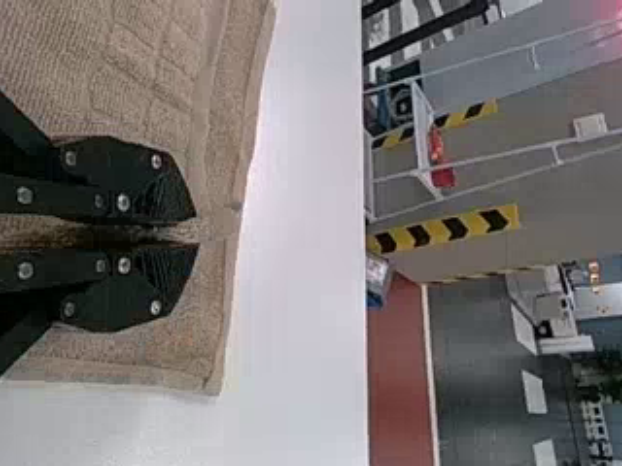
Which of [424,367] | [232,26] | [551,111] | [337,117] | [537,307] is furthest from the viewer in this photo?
[537,307]

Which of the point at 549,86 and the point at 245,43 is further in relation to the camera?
the point at 549,86

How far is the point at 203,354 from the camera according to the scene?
0.234 meters

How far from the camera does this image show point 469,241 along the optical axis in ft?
7.025

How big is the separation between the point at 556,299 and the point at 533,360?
1.327 meters

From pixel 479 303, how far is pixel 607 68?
2932 mm

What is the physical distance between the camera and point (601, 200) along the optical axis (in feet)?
5.617

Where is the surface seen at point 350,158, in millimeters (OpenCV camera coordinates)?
(43, -80, 450)

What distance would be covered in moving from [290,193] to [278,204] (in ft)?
0.069

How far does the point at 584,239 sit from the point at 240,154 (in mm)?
2293

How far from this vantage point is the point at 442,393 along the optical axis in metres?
2.895

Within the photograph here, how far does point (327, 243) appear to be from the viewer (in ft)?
1.238

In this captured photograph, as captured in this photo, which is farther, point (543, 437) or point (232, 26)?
point (543, 437)

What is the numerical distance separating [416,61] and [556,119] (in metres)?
0.960

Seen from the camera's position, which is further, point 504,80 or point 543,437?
point 543,437

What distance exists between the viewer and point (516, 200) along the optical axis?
1.900m

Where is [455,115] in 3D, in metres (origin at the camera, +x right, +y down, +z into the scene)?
(0.798, -0.647, 2.266)

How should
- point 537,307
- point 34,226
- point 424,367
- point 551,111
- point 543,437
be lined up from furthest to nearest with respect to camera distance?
point 537,307 > point 543,437 > point 424,367 > point 551,111 > point 34,226

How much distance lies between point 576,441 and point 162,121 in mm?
11730

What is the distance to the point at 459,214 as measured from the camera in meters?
2.041

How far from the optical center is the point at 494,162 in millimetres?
2032

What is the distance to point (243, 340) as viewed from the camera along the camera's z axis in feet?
0.898

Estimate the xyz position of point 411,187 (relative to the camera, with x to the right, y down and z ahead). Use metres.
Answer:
(0.541, -0.246, 2.241)
